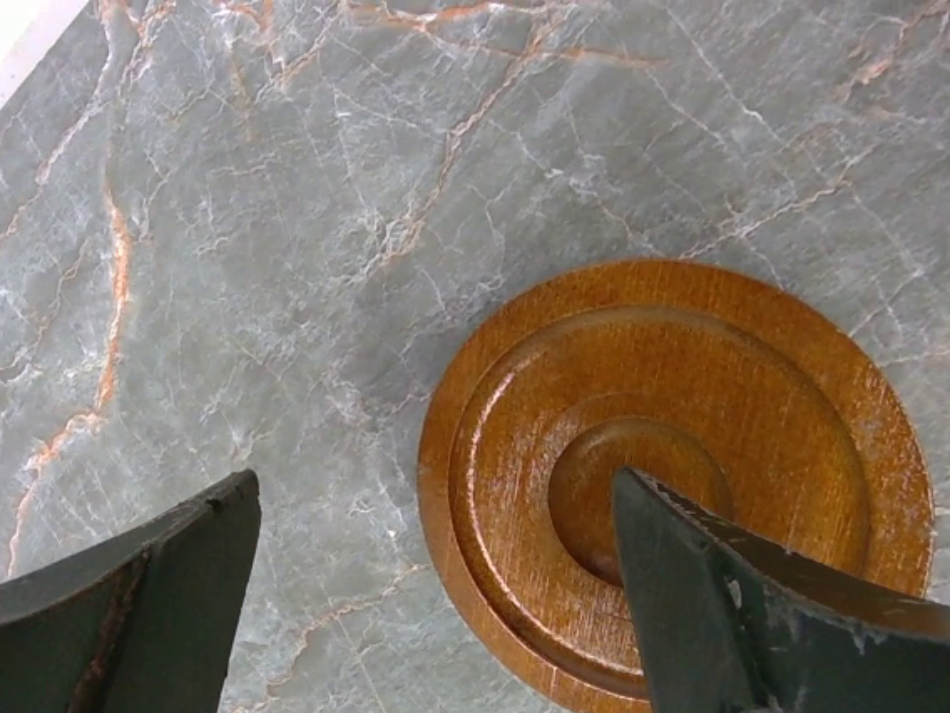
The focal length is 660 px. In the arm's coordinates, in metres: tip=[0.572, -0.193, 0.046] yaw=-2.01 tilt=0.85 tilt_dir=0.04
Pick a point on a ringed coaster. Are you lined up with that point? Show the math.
Ringed coaster: at (684, 372)
Going straight down, the gripper lands at: (463, 475)
Error right in the picture ~ 0.051 m
Error up in the picture ~ 0.027 m
Picture right, in the arm's axes = (cos(yaw), sin(yaw)) = (cos(-2.01), sin(-2.01)) = (-0.425, -0.905)
Picture up, in the arm's axes = (-sin(yaw), cos(yaw)) = (0.905, -0.425)
Move = error right * picture right + error up * picture up = 0.051 * (-0.425, -0.905) + 0.027 * (0.905, -0.425) = (0.003, -0.058) m
New position = tip + move = (0.572, -0.193) + (0.003, -0.058) = (0.575, -0.251) m
Distance to move = sqrt(0.003**2 + (-0.058)**2) = 0.058 m
Lined up (within 0.02 m)? 0.058 >= 0.02, so no
